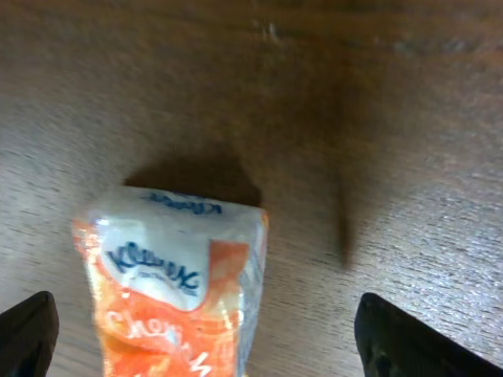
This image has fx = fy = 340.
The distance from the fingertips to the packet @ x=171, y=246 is 2.4 cm.
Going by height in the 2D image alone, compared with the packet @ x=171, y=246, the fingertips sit lower.
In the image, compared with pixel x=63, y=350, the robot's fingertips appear higher.
